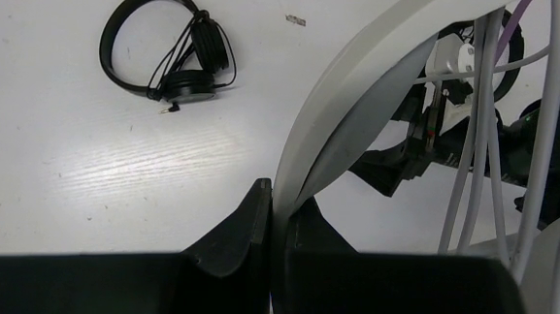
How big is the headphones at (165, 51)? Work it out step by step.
Actual span ≈ 17.2 cm
Edges: (114, 10), (214, 90)
Span in pixels = √((214 − 114)² + (90 − 10)²) = 128 px
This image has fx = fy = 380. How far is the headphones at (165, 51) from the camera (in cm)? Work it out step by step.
Depth = focal length × actual span ÷ span in pixels = 380 × 17.2 ÷ 128 = 51.1 cm
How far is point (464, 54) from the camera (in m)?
0.317
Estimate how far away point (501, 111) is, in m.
0.604
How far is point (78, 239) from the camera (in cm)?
49.8
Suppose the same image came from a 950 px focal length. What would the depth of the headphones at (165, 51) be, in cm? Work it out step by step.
Depth = focal length × actual span ÷ span in pixels = 950 × 17.2 ÷ 128 = 127.7 cm
